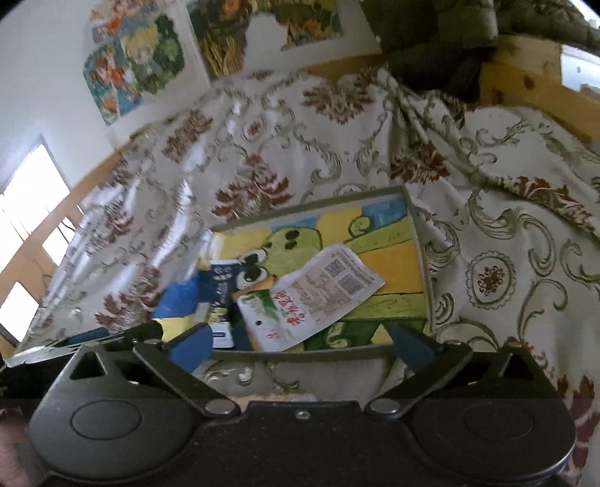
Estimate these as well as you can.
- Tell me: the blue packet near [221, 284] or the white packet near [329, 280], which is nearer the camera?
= white packet
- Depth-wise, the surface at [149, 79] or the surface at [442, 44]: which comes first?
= surface at [442, 44]
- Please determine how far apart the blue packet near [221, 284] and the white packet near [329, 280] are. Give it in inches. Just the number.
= 6.7
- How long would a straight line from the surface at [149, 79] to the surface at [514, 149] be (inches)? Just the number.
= 48.3
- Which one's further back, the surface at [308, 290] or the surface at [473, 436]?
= surface at [308, 290]
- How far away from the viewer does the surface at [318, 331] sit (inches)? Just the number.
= 11.4
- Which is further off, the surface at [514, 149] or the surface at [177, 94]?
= surface at [177, 94]
